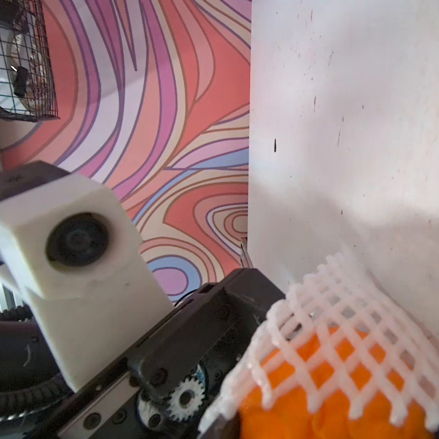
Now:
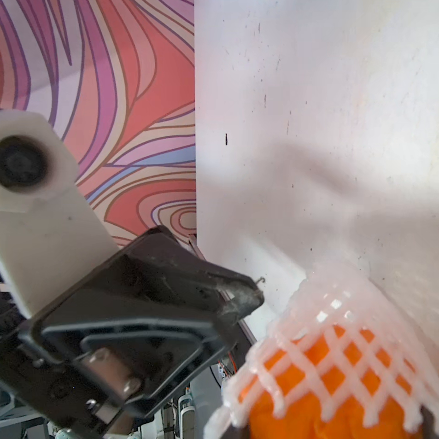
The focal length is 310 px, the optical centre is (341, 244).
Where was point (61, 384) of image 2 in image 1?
moved
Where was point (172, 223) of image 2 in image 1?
[225, 226]
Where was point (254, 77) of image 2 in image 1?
[304, 75]
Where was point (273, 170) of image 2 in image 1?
[320, 188]
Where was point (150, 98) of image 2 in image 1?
[208, 101]
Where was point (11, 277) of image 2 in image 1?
moved
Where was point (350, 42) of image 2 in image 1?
[430, 18]
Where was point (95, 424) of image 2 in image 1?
moved
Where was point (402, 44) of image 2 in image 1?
out of view
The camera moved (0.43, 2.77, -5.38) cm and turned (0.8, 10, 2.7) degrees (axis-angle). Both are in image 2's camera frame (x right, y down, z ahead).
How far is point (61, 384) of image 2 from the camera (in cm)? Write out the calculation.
Match in image 1: it moved, so can't triangulate
Estimated depth: about 16.4 cm
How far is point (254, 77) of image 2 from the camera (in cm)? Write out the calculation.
Match in image 1: (304, 75)
Lens distortion: small, but non-square pixels can throw off triangulation
Estimated depth: about 30.6 cm
